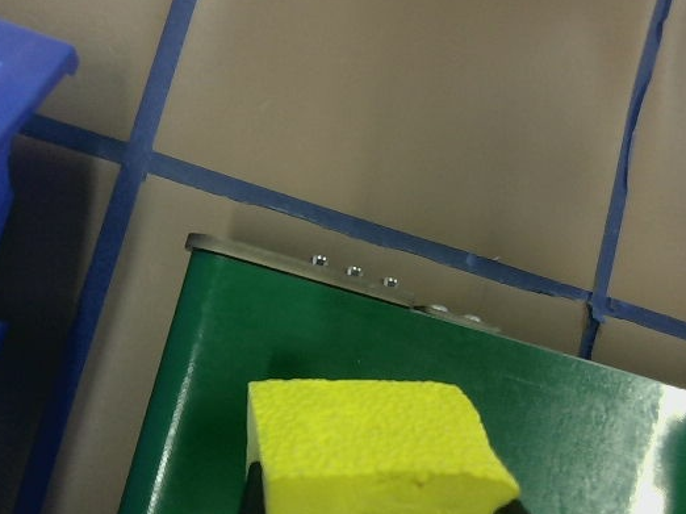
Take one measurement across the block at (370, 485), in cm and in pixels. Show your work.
Physical size ≈ 5.5 cm
Edge pixels: (262, 485), (517, 485)
Apparent size = 517 - 262 = 255 px
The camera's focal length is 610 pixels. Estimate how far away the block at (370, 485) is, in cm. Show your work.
Depth = focal length · physical size / apparent size = 610 · 5.5 / 255 = 13.2 cm
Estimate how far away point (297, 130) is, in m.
0.282
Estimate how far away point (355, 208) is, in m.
0.287
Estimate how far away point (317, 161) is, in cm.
28.3
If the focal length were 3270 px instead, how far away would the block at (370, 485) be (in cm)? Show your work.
Depth = focal length · physical size / apparent size = 3270 · 5.5 / 255 = 70.5 cm
